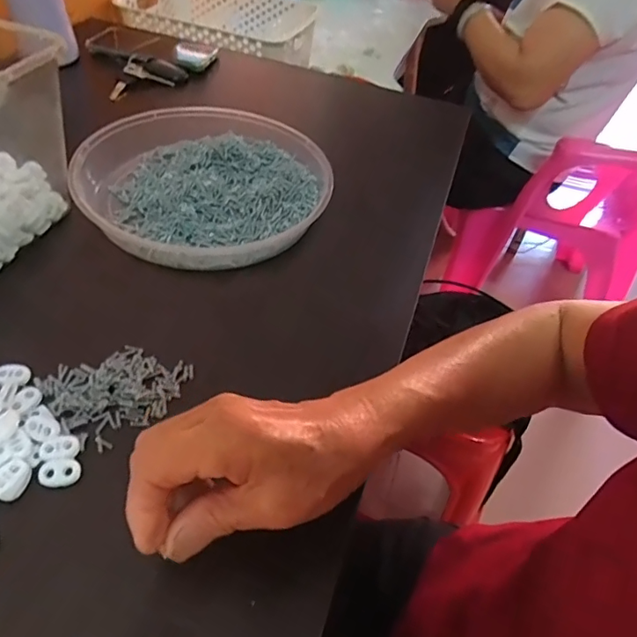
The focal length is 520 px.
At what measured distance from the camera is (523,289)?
1.67 metres

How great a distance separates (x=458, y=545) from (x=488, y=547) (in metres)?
0.05

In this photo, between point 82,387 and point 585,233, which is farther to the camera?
point 585,233

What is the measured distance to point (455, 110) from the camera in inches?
26.72

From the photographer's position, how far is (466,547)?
0.42 m

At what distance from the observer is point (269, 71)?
2.413 ft

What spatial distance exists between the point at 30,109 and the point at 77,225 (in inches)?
9.13

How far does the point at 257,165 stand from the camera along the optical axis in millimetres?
536

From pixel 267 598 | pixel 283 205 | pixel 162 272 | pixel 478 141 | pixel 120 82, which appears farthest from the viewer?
pixel 478 141

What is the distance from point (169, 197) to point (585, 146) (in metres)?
0.82

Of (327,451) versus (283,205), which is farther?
(283,205)

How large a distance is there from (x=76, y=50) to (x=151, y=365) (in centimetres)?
55.1

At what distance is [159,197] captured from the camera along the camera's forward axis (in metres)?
0.48

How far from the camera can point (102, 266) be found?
44.1cm

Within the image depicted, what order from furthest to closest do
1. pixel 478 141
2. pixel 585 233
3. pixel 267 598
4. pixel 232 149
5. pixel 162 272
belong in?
pixel 585 233 → pixel 478 141 → pixel 232 149 → pixel 162 272 → pixel 267 598

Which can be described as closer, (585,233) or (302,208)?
(302,208)

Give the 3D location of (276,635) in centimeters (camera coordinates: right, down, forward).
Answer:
(-2.3, 17.2, 28.0)

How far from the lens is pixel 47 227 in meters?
0.45

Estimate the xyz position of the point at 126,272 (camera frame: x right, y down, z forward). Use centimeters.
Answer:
(-16.3, -3.9, 43.7)

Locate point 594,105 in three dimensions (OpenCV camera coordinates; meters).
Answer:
(0.550, -0.425, 1.029)

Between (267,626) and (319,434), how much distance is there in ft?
0.41

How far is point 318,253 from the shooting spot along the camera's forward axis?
461 millimetres

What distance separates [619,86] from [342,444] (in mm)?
1078
